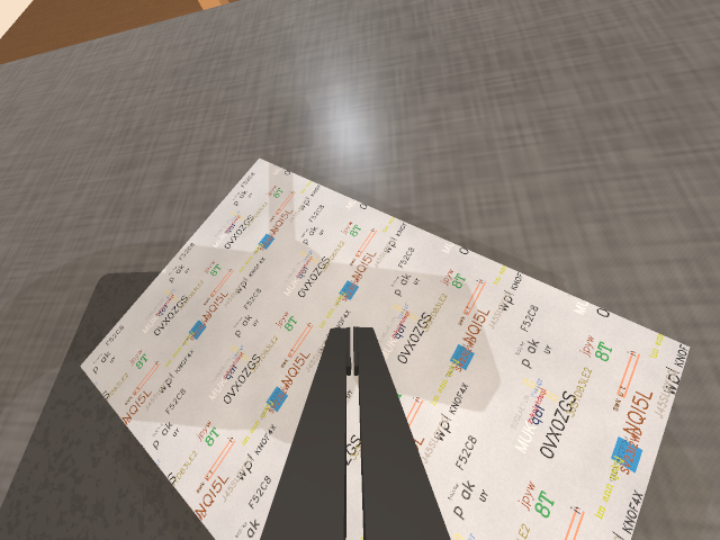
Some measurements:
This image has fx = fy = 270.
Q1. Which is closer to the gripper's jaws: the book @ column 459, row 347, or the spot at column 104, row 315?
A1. the book @ column 459, row 347

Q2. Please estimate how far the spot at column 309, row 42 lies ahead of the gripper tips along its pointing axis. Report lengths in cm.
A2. 30.8 cm

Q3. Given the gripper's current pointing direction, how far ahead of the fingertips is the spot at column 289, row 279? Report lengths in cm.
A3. 4.8 cm

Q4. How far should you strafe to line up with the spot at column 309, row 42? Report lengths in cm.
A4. 4.0 cm left

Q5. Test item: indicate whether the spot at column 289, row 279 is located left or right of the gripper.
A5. left

